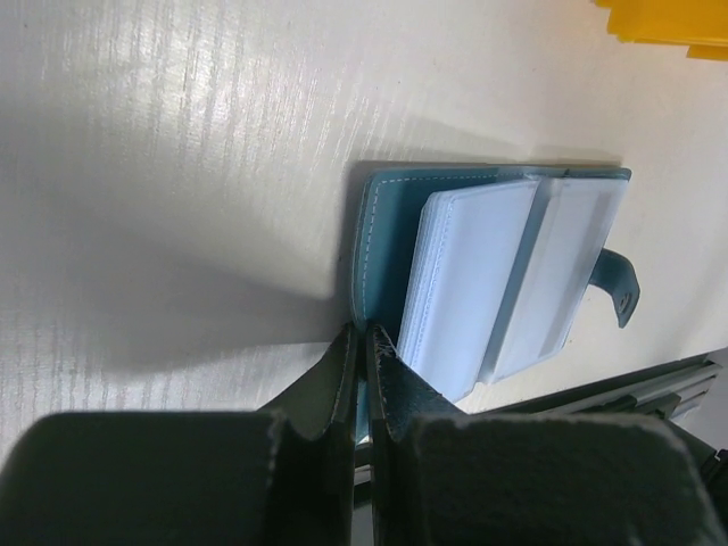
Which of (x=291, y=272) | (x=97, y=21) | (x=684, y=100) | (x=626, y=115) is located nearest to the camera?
(x=97, y=21)

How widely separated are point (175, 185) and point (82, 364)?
0.157 feet

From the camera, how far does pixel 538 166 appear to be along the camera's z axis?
0.167 m

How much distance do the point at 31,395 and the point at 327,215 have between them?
0.082 metres

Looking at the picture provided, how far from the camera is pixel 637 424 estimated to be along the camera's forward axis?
0.033 metres

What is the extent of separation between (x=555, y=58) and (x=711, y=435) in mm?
748

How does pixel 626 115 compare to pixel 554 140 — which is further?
pixel 626 115

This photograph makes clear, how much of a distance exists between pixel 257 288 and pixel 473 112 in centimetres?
8.5

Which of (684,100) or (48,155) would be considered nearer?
(48,155)

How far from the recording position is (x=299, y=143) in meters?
0.110

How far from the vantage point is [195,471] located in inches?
1.21

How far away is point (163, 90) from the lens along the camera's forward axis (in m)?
0.088

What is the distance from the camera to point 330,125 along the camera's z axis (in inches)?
4.43

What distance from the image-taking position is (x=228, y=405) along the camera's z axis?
0.442ft

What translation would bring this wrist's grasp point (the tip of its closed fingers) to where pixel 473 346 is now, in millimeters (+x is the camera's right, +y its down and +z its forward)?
(44, 9, 30)

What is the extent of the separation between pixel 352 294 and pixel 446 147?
5.4 centimetres

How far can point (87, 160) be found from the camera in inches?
3.39

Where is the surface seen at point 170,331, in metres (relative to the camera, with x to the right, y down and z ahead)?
(-0.050, 0.013, 0.113)

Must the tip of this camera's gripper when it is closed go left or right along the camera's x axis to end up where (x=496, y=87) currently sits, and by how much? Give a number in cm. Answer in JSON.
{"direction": "right", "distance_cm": 4.2}

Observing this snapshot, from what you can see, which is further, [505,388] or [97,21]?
[505,388]

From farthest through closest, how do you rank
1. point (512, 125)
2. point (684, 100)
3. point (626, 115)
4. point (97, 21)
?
point (684, 100), point (626, 115), point (512, 125), point (97, 21)

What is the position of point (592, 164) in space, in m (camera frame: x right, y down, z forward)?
(0.097, -0.050, 0.191)

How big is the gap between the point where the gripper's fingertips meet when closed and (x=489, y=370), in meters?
0.078

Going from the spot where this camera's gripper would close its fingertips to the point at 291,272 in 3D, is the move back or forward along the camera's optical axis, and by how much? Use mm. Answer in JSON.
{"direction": "back", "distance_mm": 23}

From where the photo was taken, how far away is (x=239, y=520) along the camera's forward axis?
29 mm

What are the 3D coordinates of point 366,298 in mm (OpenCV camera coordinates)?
(0, 6, 139)

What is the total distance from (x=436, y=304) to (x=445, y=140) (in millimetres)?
52
